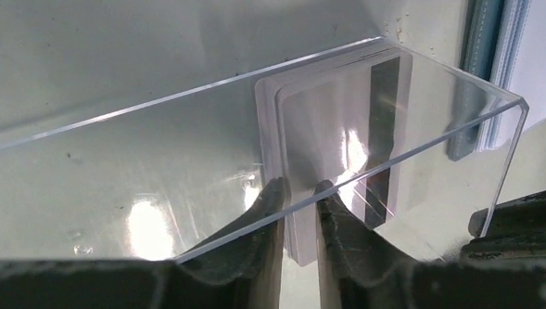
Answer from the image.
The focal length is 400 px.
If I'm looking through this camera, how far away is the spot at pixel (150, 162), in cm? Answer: The depth is 13.5 centimetres.
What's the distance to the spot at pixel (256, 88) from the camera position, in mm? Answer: Looks like 139 millimetres.
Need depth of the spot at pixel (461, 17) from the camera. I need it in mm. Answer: It's 167 millimetres away.
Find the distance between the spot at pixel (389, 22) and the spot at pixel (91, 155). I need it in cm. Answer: That's roughly 11.5 centimetres.
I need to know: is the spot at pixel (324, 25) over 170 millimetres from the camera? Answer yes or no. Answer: no
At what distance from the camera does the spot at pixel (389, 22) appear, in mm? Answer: That's 150 millimetres.
